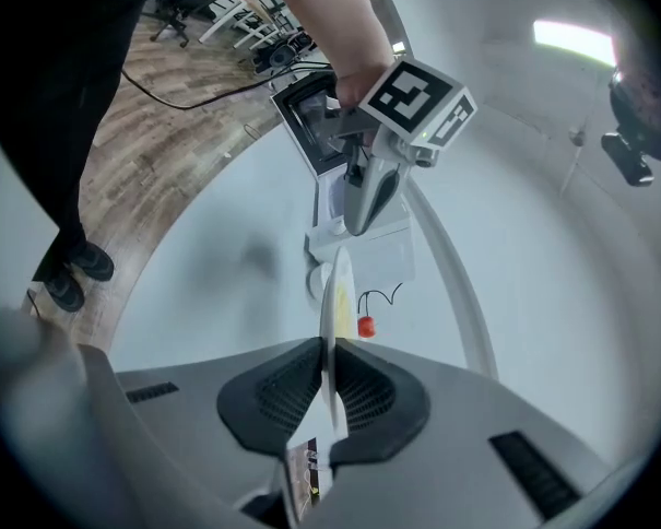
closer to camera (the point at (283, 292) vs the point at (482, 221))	the point at (283, 292)
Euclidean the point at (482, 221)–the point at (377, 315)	1.28m
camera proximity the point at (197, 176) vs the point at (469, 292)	the point at (197, 176)
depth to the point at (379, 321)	1.33m
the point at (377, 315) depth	1.36m
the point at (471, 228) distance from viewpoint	1.17m
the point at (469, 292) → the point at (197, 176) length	2.19m
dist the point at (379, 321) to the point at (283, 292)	1.23m
